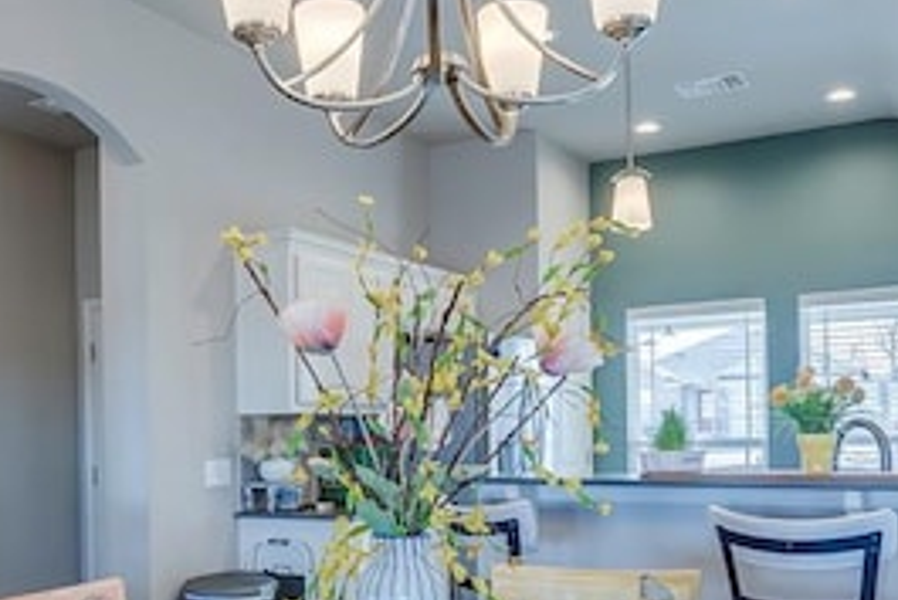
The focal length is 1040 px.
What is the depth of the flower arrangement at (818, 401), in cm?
350.2
